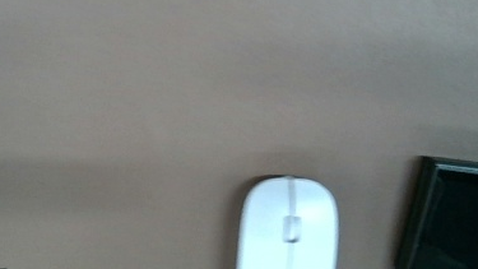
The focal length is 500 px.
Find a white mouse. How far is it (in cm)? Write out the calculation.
Pixel: (288, 230)
Opposite edges: (237, 257), (334, 266)
Size in pixels = √((334 − 237)² + (266 − 257)²) = 97 px
Real size ≈ 5.9 cm
Distance from the camera = focal length × real size ÷ size in pixels = 500 × 5.9 ÷ 97 = 30.4 cm
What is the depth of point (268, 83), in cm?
28.8
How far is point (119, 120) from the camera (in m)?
0.286
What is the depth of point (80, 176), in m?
0.291
